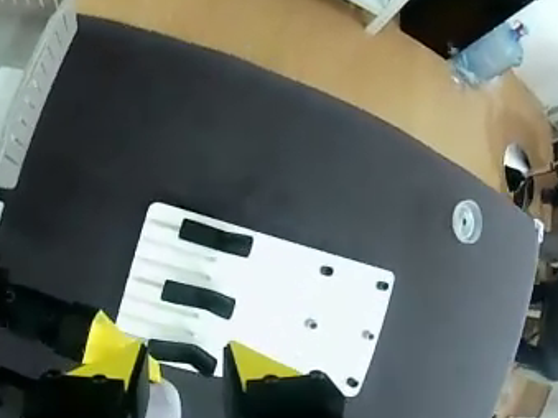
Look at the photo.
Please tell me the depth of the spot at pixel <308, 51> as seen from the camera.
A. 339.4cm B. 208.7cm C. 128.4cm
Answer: C. 128.4cm
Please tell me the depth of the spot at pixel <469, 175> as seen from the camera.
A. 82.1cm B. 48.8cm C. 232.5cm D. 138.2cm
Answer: B. 48.8cm
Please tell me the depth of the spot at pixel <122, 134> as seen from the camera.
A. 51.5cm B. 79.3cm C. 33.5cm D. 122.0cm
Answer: C. 33.5cm
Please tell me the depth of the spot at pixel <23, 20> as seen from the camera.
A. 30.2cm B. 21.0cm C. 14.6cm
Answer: A. 30.2cm
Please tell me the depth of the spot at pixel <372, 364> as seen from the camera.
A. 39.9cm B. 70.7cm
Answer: A. 39.9cm
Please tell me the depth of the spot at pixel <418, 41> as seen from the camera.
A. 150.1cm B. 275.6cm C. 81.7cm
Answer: A. 150.1cm
